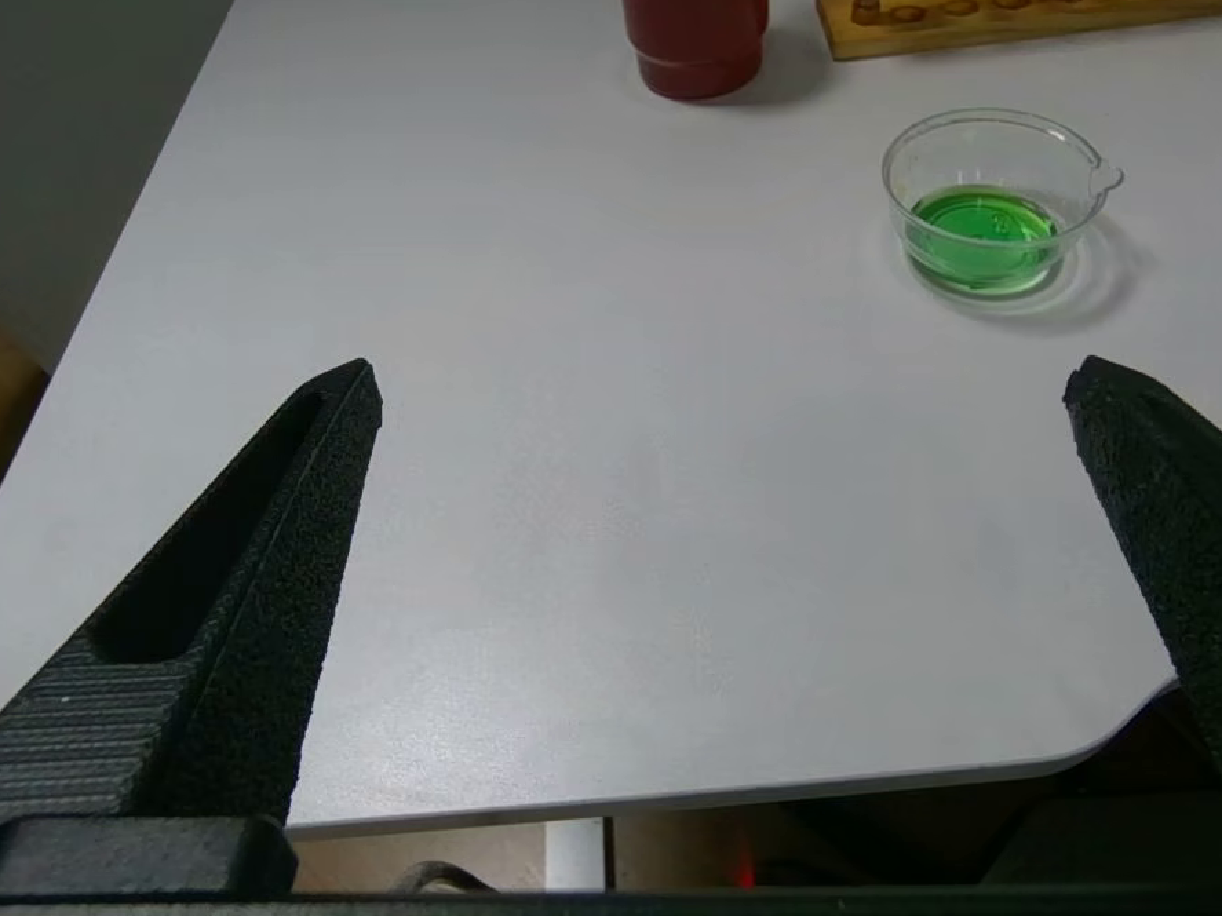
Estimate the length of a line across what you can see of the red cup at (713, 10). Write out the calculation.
Real size ≈ 7.6 cm
Edges: (624, 12), (768, 9)
Size in pixels = √((768 - 624)² + (12 - 9)²) = 144 px
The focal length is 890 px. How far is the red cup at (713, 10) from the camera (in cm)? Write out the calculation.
Distance from the camera = focal length · real size / size in pixels = 890 · 7.6 / 144 = 47.0 cm
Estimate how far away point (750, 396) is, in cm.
36.6
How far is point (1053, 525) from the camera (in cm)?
31.4
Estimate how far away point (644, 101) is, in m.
0.507
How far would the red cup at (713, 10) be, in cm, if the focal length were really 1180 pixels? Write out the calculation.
Distance from the camera = focal length · real size / size in pixels = 1180 · 7.6 / 144 = 62.3 cm
